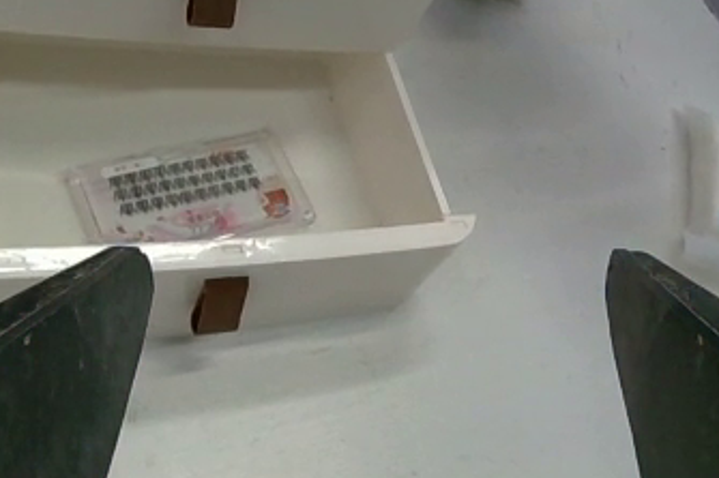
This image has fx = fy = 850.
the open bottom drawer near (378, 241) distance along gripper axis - 6 in.
